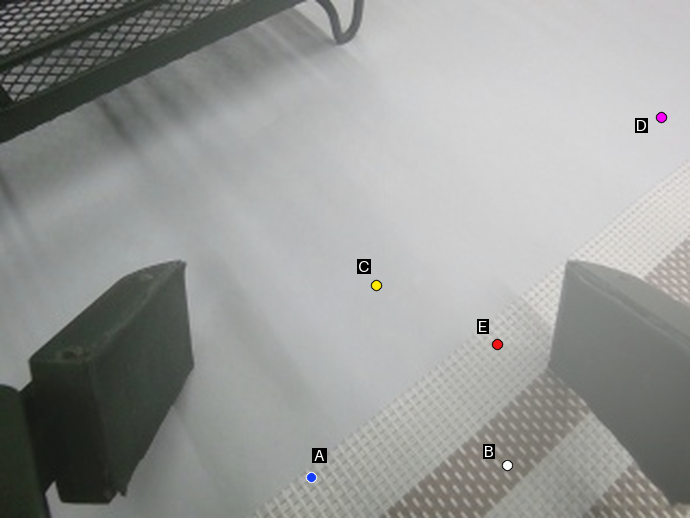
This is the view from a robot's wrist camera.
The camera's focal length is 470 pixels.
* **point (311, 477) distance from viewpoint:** 89 mm
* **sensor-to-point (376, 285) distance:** 110 mm
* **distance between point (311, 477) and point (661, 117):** 139 mm
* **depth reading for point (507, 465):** 92 mm
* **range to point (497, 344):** 103 mm
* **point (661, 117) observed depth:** 139 mm
